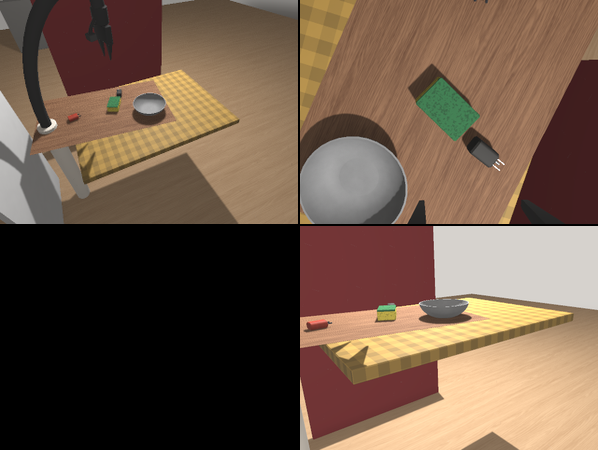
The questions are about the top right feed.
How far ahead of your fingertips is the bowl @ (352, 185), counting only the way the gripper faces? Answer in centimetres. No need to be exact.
29 cm
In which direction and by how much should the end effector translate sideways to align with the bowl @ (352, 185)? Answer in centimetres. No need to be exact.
Left 14 cm
